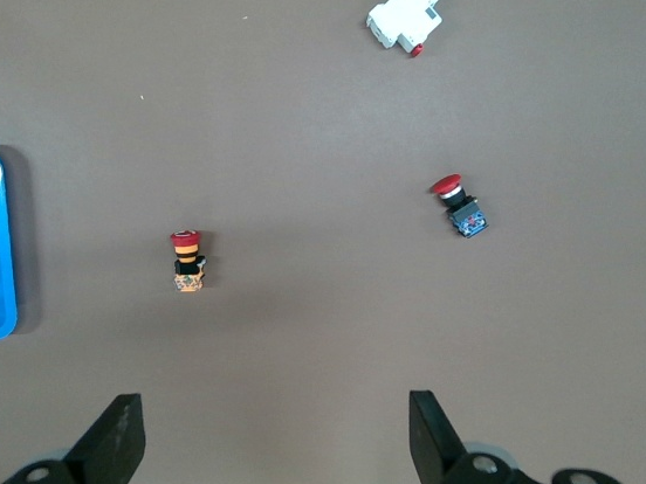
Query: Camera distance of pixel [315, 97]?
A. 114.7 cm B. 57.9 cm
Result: B.
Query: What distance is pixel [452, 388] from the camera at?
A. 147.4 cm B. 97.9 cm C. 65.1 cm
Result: C.
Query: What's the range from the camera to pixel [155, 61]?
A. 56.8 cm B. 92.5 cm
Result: A.
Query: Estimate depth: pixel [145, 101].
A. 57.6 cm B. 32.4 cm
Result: A.
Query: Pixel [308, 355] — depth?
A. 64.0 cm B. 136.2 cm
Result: A.
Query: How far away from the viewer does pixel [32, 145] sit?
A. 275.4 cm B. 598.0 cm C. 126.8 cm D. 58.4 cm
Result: D.
